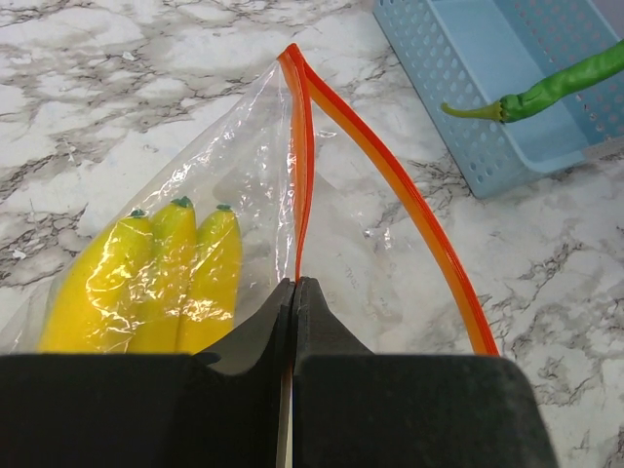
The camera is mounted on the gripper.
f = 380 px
pixel 604,327/pixel 316,347 farther from lens = Pixel 604,327
line length pixel 350,237 to pixel 604,327 = 11 in
viewer distance to pixel 128,175 = 12 in
pixel 376,247 depth value = 14 in
camera range to pixel 350,237 = 13 in
